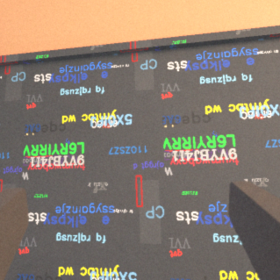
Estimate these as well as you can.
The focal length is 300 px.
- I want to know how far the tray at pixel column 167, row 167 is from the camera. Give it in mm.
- It's roughly 206 mm from the lens.
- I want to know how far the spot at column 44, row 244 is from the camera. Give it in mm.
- It's roughly 210 mm from the lens.
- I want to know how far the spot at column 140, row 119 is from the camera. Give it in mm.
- It's roughly 213 mm from the lens.
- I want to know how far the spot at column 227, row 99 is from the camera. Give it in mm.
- It's roughly 207 mm from the lens.
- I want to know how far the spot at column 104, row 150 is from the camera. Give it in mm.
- It's roughly 214 mm from the lens.
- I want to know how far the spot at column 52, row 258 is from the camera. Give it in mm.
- It's roughly 208 mm from the lens.
